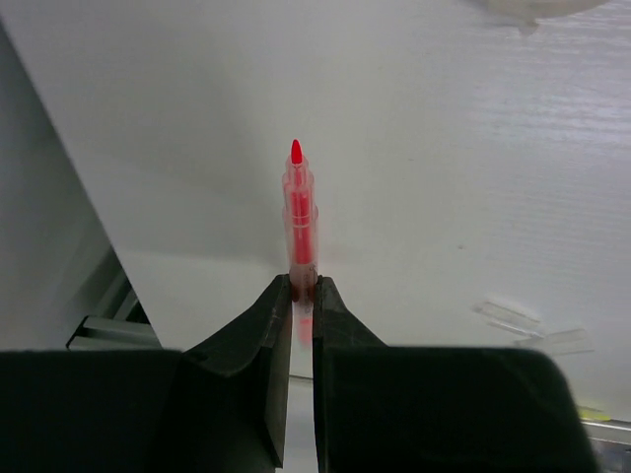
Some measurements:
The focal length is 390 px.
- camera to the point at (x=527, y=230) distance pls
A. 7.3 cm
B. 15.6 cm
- B
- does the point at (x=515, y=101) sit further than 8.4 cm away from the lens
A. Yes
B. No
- A
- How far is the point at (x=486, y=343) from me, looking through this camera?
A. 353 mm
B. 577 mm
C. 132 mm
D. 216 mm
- D
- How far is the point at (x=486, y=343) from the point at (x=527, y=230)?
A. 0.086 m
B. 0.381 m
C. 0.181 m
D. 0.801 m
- A
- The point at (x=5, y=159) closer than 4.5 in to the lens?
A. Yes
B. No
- B
